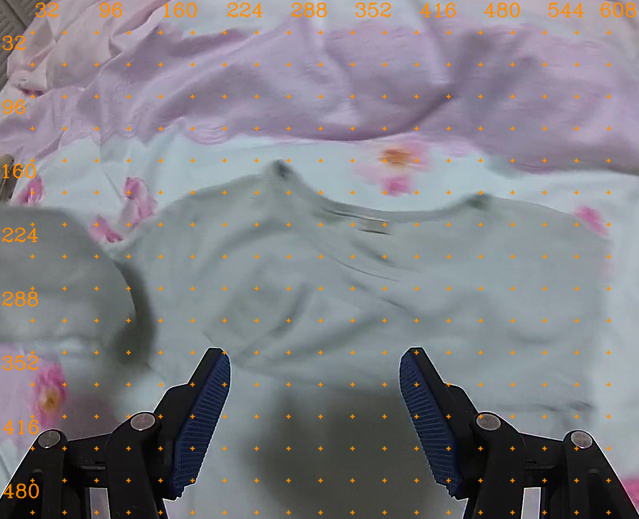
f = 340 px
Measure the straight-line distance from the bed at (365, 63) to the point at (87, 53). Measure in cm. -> 39.3 cm
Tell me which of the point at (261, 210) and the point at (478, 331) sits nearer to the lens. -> the point at (478, 331)
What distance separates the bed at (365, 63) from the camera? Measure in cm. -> 24.0 cm
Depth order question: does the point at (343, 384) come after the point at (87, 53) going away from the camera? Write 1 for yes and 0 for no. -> 0
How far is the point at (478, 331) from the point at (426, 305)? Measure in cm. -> 4.0 cm
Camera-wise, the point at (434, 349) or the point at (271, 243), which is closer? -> the point at (434, 349)
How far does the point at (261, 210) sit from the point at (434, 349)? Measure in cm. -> 15.2 cm
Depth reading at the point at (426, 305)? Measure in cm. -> 21.8 cm
